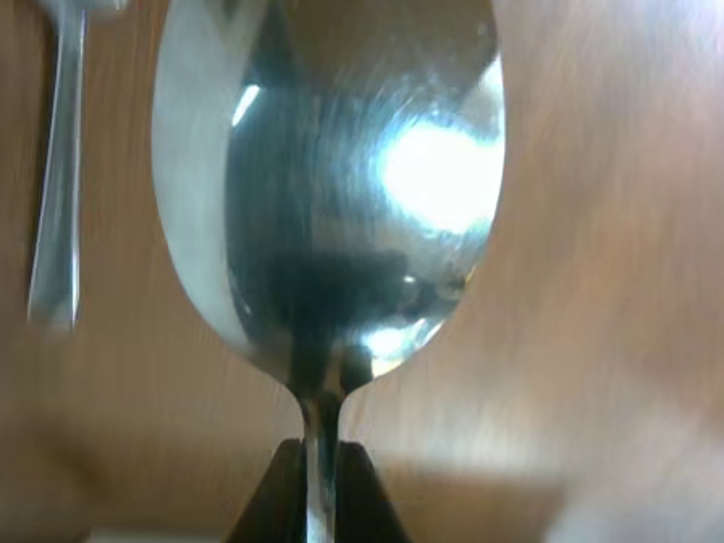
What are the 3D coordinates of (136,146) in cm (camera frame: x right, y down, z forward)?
(-8.0, -4.5, 18.1)

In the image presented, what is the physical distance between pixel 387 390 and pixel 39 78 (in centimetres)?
19.0

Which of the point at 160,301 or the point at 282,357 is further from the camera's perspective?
the point at 160,301

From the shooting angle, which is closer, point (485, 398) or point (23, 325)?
point (23, 325)

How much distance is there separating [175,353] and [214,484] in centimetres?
8.6

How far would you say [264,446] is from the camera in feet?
0.84

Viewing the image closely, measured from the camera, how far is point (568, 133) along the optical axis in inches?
7.96

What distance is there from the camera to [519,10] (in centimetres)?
17.9

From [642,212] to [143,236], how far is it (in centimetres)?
20.1

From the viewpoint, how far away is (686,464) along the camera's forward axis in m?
0.30

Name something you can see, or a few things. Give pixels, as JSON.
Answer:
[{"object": "metal spoon", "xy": [332, 178]}]

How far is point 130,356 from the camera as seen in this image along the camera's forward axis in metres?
0.22

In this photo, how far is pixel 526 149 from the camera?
20.3cm

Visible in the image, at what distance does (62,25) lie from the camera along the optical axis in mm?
158

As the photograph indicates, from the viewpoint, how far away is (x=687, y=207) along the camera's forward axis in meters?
0.23

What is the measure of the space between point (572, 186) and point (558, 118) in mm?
29

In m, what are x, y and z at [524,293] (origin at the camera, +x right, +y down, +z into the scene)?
(0.070, 0.010, 0.235)

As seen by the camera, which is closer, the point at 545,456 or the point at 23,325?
the point at 23,325
